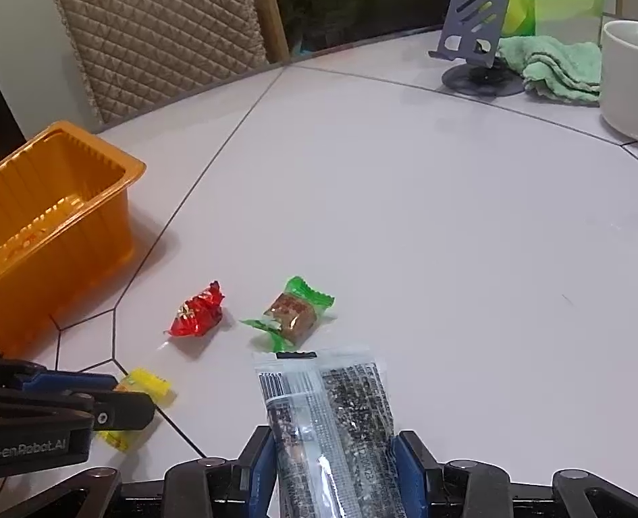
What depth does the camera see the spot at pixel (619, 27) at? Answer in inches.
13.2 inches or so.
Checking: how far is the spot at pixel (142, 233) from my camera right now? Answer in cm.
That's 37.8 centimetres.
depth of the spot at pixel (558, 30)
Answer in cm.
The depth is 47.1 centimetres.
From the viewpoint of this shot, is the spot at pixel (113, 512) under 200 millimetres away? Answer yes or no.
yes
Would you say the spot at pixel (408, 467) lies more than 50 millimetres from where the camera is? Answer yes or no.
yes
